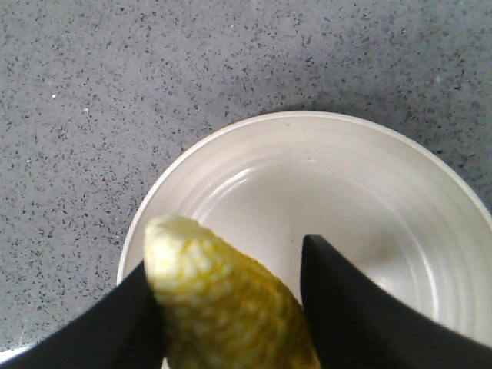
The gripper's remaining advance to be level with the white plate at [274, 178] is 0.099 metres.
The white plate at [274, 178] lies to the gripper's right.
